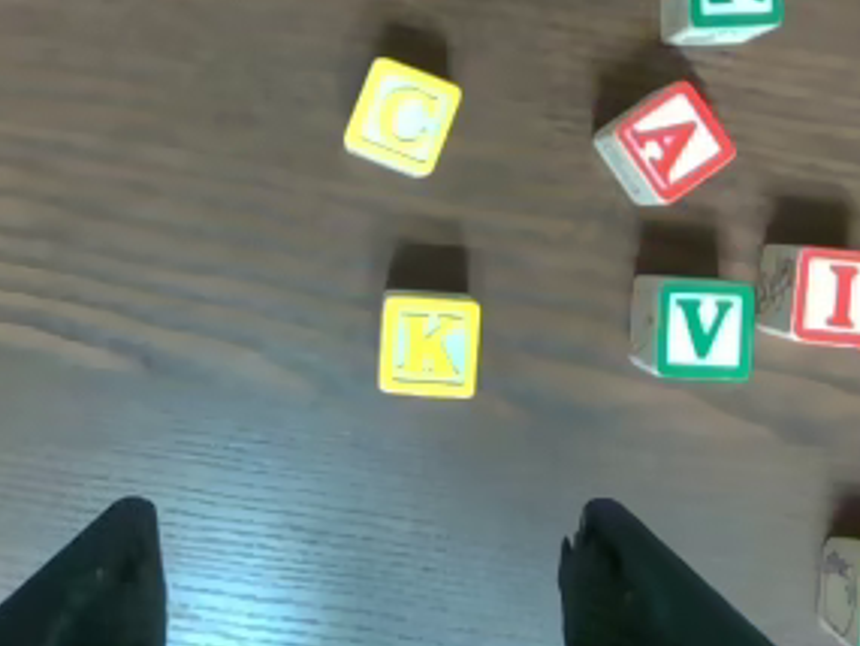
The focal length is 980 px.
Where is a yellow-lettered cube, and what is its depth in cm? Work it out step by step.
Location: (405, 104)
Edge pixels: (384, 163), (420, 73)
Span in the image = √((420 - 384)² + (163 - 73)²) = 97 px
Real span ≈ 3.0 cm
Depth = focal length × real span / span in the image = 980 × 3.0 / 97 = 30.3 cm
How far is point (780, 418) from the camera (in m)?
0.34
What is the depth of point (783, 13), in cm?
30.8
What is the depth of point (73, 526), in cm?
33.5
